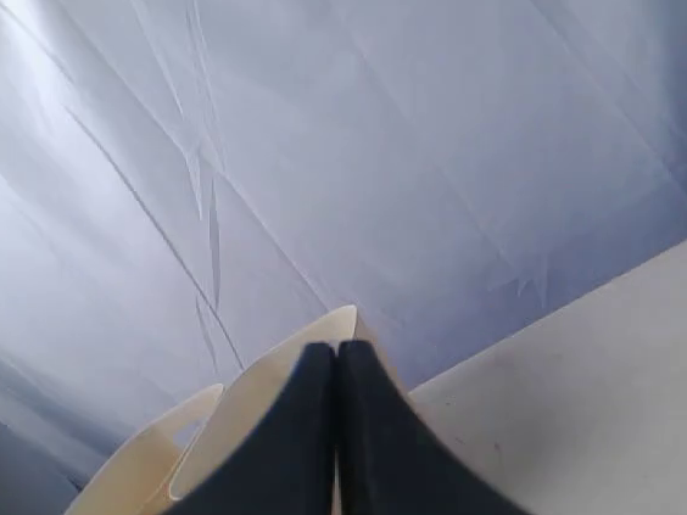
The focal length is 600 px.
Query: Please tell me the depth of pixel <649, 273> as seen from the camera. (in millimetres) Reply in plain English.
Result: The distance from the camera to pixel <649, 273> is 649 mm.
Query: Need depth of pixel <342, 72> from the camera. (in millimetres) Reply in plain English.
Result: Seen from the camera, pixel <342, 72> lies at a depth of 771 mm.
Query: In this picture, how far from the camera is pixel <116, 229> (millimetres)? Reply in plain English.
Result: Measured from the camera, pixel <116, 229> is 893 mm away.
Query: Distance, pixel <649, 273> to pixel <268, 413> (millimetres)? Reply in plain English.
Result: As the crow flies, pixel <649, 273> to pixel <268, 413> is 652 mm.
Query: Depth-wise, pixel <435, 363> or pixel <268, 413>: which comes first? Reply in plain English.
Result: Of the two, pixel <435, 363> and pixel <268, 413>, the one nearest the camera is pixel <268, 413>.
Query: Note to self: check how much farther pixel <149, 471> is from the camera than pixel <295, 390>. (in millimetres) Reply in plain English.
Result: The distance from the camera to pixel <149, 471> minus the distance to pixel <295, 390> comes out to 648 mm.
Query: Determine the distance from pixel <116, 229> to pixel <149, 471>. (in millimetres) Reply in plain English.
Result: In the real scene, pixel <116, 229> and pixel <149, 471> are separated by 351 mm, point to point.
